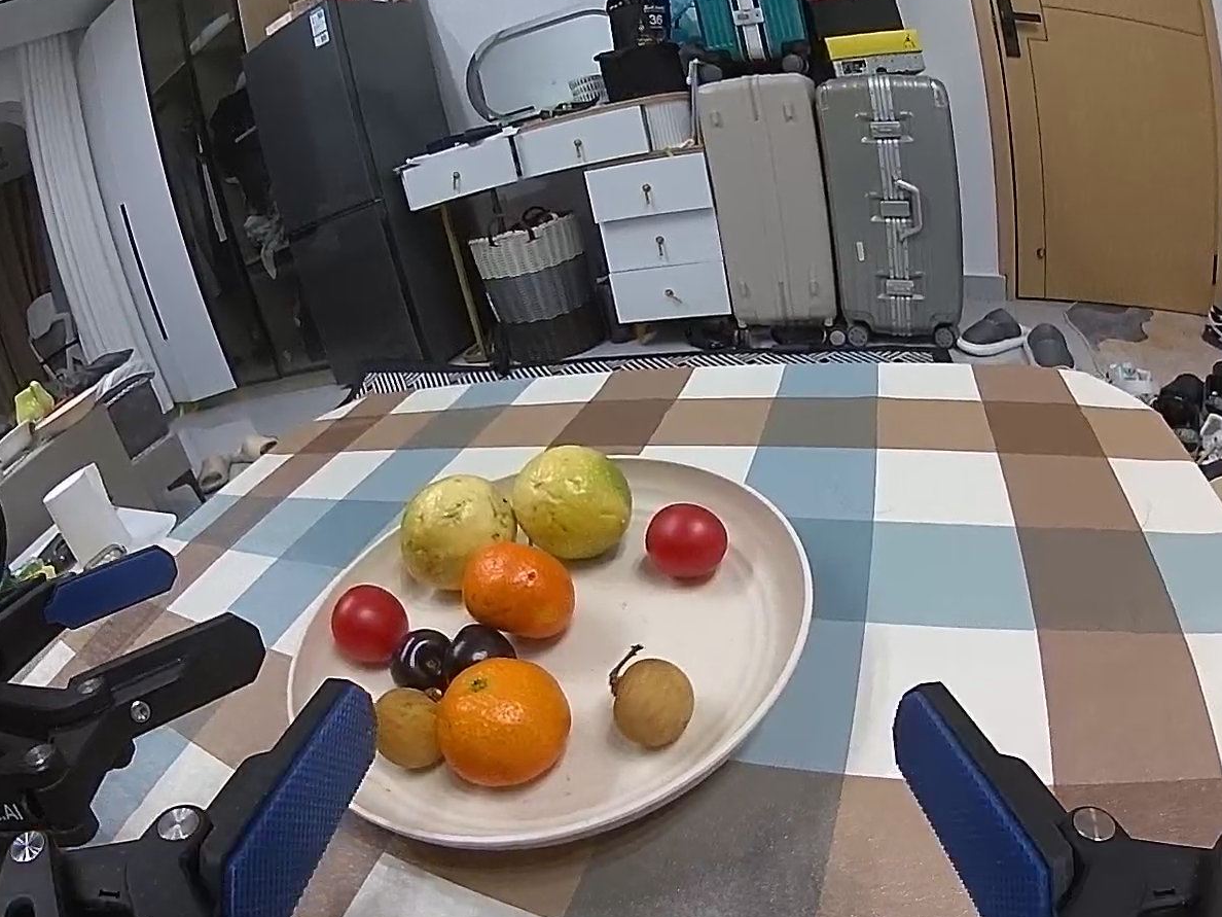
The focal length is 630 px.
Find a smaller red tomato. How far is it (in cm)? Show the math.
Pixel: (688, 543)
Edges: (645, 541), (727, 541)
Size in pixels = 727 − 645 = 82 px
True size ≈ 3.2 cm
Depth = focal length × true size ÷ size in pixels = 630 × 3.2 ÷ 82 = 24.6 cm
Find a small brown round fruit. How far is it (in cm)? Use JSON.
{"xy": [408, 739], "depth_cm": 18.0}
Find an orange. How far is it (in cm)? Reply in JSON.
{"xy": [505, 715], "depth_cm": 16.9}
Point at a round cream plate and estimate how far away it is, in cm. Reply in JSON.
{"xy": [734, 632], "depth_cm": 22.0}
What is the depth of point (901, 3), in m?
1.339
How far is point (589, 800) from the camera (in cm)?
17.4
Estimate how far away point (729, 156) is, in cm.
143.3
